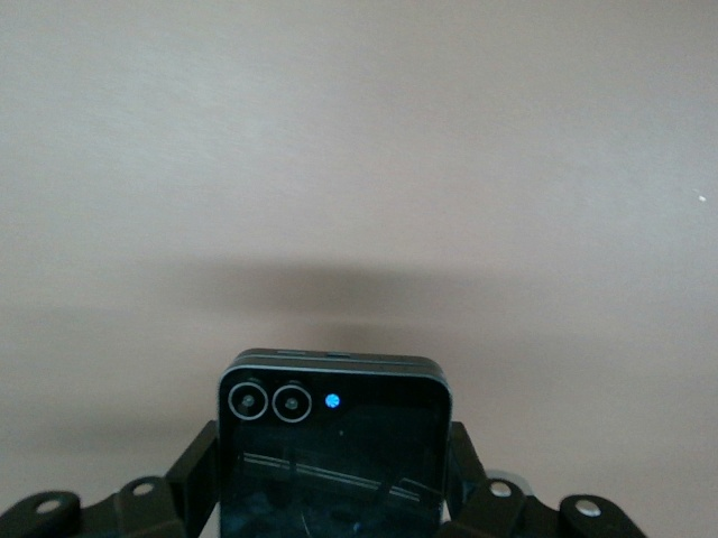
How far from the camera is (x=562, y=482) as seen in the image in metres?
0.332

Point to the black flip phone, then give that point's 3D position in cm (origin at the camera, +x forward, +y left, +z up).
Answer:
(333, 447), at (12.8, 0.9, -5.2)

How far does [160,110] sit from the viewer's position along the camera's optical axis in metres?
0.242

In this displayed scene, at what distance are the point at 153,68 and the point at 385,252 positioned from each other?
0.168 metres

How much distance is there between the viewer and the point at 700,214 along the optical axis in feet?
1.006

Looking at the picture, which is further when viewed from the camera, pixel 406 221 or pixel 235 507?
pixel 406 221

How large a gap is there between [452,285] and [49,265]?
0.789 feet

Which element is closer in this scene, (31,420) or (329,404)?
(329,404)

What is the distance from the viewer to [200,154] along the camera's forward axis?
249mm

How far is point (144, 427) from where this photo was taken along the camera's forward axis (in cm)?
27.1

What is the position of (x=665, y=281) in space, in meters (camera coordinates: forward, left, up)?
(0.311, -0.219, -0.006)

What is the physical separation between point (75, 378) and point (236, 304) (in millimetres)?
105

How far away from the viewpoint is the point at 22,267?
0.243 metres

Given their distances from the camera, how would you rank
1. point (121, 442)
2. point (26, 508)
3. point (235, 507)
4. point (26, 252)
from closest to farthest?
point (26, 508) < point (235, 507) < point (26, 252) < point (121, 442)

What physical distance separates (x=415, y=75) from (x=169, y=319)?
208 mm

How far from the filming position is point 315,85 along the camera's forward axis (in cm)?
25.1

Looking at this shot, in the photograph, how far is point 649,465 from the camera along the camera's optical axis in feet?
1.128

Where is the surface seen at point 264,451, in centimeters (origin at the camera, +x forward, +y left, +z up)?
(12.8, 2.9, -5.3)
